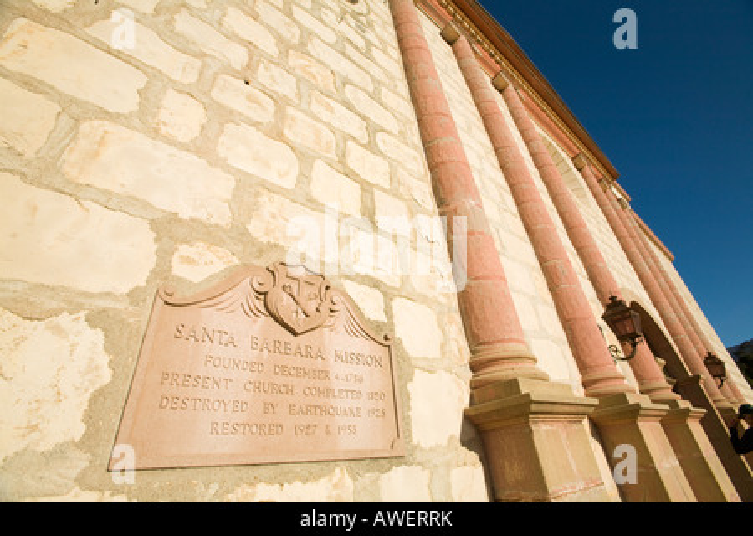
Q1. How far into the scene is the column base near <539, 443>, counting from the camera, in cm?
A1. 326.6 centimetres

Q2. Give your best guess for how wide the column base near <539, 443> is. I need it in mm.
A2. 1111 millimetres

